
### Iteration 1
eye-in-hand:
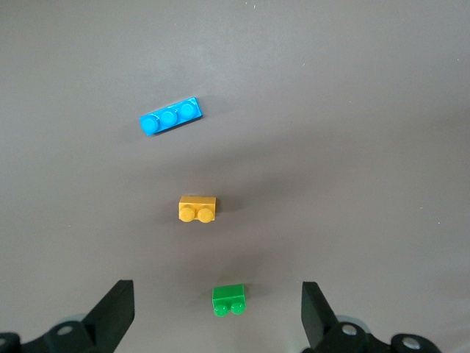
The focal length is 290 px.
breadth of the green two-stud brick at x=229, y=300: 64 mm
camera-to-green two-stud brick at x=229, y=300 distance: 539 mm
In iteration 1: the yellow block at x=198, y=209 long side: 63 mm

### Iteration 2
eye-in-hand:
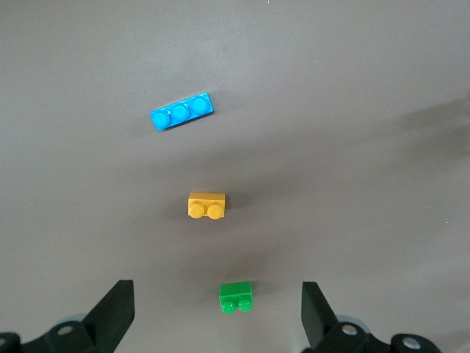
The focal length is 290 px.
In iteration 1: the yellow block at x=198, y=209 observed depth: 486 mm
